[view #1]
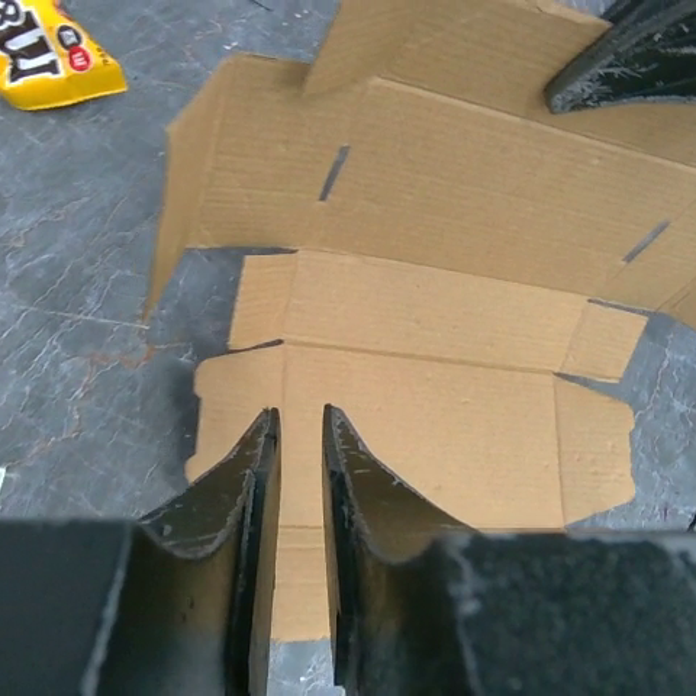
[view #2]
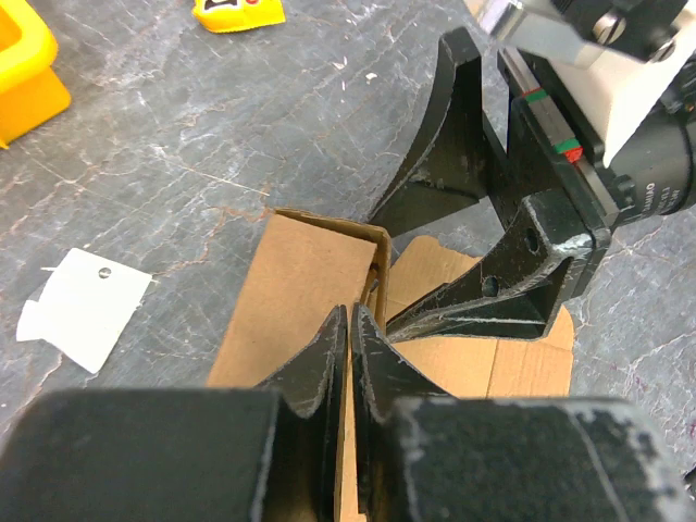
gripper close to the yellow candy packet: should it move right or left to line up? Left.
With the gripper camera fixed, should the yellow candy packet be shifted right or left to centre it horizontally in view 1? Right.
